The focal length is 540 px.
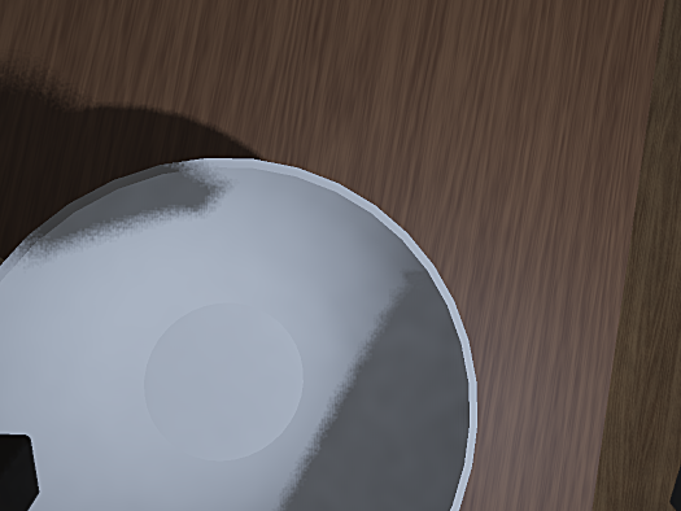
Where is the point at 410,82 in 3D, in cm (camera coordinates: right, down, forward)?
(3.4, -8.4, 26.1)

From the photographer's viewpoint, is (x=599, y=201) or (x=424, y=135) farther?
(x=599, y=201)

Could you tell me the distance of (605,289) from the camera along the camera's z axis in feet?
0.938

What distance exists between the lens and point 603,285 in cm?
28.6

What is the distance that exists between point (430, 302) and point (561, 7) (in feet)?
0.620

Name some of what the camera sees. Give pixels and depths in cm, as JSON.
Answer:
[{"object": "bowl", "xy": [221, 375], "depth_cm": 23.2}]

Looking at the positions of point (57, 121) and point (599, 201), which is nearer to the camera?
point (57, 121)

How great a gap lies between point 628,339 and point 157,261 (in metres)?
1.214

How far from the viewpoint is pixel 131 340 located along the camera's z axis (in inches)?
8.68

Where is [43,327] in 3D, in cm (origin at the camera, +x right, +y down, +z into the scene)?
(-10.5, 2.5, 18.7)

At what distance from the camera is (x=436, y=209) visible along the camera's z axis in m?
0.263

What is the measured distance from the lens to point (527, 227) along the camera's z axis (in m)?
0.275

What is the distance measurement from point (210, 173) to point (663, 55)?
1.374 metres

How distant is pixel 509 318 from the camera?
10.69 inches

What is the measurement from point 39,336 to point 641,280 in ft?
4.174

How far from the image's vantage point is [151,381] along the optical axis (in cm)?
22.4

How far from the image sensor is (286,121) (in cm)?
24.6
